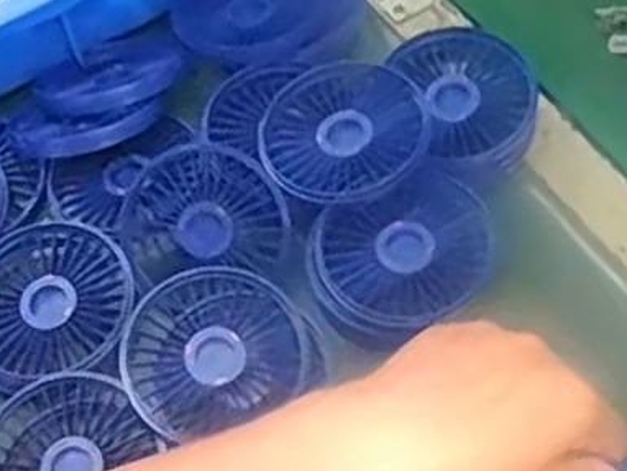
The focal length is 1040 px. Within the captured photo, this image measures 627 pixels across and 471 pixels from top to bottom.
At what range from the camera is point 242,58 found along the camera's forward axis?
576mm

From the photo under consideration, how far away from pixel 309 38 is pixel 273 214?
0.344ft

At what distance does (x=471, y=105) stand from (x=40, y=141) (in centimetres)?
23.7

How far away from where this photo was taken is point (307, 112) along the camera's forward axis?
1.807 feet

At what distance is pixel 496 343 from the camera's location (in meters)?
0.41

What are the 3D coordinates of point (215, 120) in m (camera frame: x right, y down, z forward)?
(-0.052, -0.062, 0.556)

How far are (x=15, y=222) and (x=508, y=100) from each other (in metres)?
0.27

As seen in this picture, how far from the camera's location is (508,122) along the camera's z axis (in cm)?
54.2

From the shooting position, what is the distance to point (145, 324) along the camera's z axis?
511mm

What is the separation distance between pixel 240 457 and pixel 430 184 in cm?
19.4

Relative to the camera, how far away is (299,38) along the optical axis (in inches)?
22.52

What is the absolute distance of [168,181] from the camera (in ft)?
1.82

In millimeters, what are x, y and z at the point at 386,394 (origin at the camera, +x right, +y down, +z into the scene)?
(28, 61, 402)

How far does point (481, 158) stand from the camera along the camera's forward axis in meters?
0.54

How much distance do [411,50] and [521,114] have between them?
7.0 centimetres

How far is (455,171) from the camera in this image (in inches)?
20.92

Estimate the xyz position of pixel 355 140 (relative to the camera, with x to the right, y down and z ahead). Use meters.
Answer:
(0.022, -0.049, 0.539)

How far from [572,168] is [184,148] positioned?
204 mm
